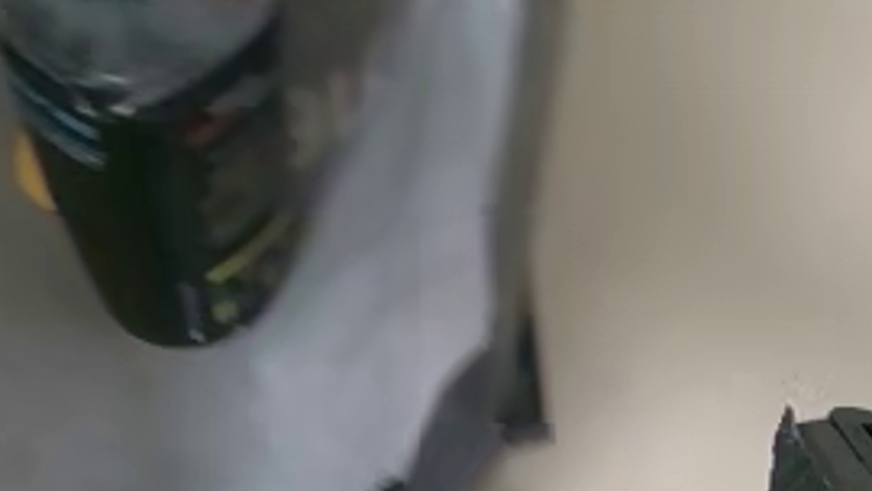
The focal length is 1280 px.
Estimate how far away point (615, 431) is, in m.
0.39
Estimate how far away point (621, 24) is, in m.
0.45
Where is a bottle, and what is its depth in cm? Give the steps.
Pixel: (137, 14)
Endpoints: (17, 108), (280, 71)
Size in the image = sqrt((280 - 17)^2 + (108 - 71)^2) = 266 px
Physical size ≈ 7.0 cm
Distance from the camera = focal length * physical size / size in the image = 1280 * 7.0 / 266 = 33.7 cm
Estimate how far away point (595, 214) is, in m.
0.42
